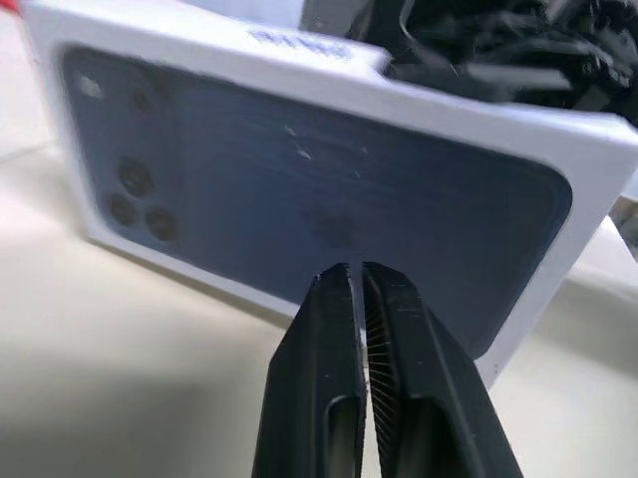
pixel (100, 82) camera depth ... 13.4 cm
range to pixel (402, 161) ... 11.2 cm
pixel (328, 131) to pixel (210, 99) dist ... 4.0 cm
